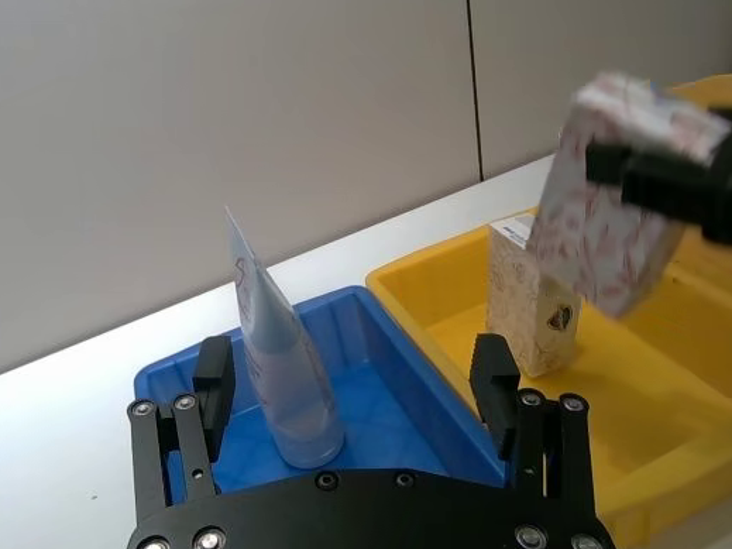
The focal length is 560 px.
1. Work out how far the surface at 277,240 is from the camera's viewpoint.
59.5 centimeters
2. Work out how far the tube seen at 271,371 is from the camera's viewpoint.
31.4 centimeters
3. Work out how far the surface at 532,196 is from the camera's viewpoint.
64.7 centimeters
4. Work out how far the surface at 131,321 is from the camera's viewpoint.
54.7 centimeters
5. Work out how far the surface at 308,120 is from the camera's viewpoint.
55.1 centimeters
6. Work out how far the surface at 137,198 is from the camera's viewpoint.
49.7 centimeters
